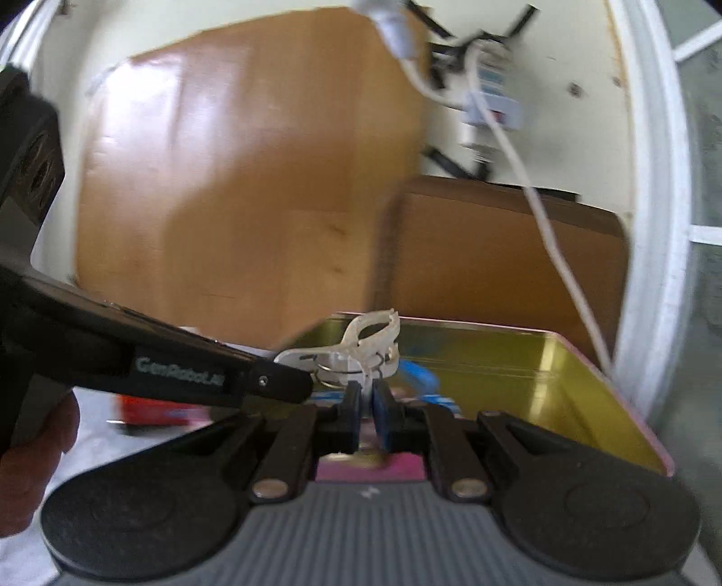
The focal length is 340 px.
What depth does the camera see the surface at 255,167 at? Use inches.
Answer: The camera is 16.5 in from the surface at 255,167.
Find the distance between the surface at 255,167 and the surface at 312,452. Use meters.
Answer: About 0.442 m apart.
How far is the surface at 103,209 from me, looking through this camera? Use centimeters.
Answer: Roughly 49.2 cm.
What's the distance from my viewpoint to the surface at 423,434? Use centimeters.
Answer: Maybe 8.7 cm.
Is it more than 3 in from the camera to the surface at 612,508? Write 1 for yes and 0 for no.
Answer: 0
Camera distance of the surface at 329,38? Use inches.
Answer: 14.2 in, roughly.
